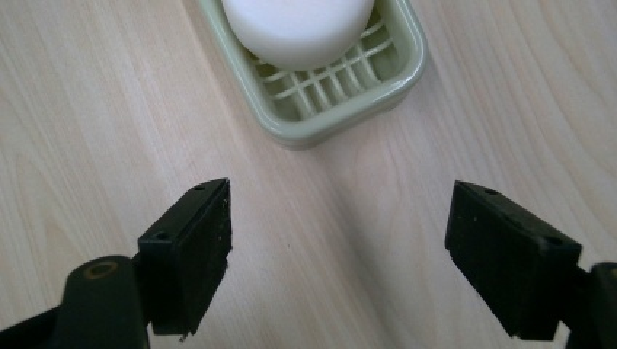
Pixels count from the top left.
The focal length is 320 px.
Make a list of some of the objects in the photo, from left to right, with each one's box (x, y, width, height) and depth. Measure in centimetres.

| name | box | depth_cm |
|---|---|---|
| green plastic soap dish | [199, 0, 227, 148] | 15.4 |
| white soap bar | [223, 0, 151, 71] | 12.1 |

